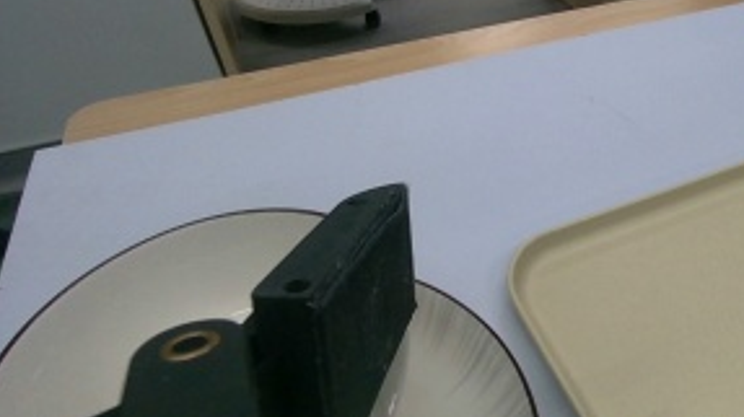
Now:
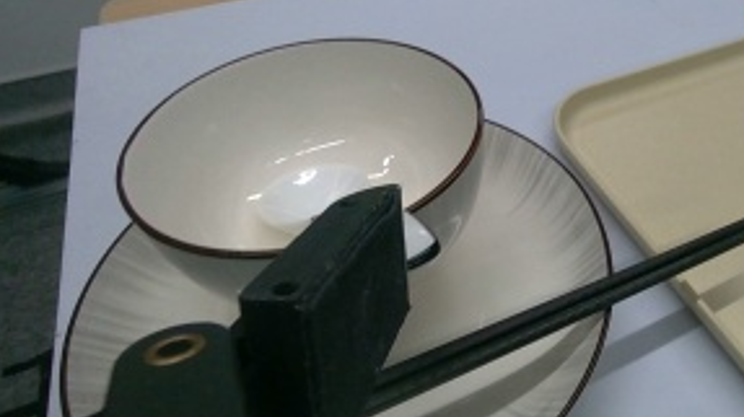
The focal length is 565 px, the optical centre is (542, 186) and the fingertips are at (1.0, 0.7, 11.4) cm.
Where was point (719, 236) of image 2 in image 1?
out of view
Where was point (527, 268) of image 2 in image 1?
out of view
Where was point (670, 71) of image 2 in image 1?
[636, 210]
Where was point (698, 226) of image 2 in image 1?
[654, 410]
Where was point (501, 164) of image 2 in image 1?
[442, 337]
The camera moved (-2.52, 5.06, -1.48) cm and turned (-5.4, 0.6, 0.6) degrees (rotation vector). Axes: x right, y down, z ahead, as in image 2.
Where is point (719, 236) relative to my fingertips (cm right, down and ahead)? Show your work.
Same point in image 1: out of view, so can't triangulate
Depth ≈ 20.5 cm
Right of the camera = (x - centre x) × depth / focal length = (719 - 542) × 20.5 / 565 = 6.4 cm
Down from the camera = (y - centre y) × depth / focal length = (236 - 186) × 20.5 / 565 = 1.8 cm
From the fingertips = (right, down, depth) - fingertips = (6.4, 1.8, 20.5) - (1.0, 0.7, 11.4) = (5.4, 1.1, 9.1) cm
Between the fingers? no
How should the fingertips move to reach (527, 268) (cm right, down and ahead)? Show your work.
Same point in image 1: out of view, so can't triangulate
Depth ≈ 22.9 cm
Right of the camera = (x - centre x) × depth / focal length = (527 - 542) × 22.9 / 565 = -0.6 cm
Down from the camera = (y - centre y) × depth / focal length = (268 - 186) × 22.9 / 565 = 3.3 cm
From the fingertips = (right, down, depth) - fingertips = (-0.6, 3.3, 22.9) - (1.0, 0.7, 11.4) = (-1.6, 2.6, 11.5) cm
Between the fingers? no
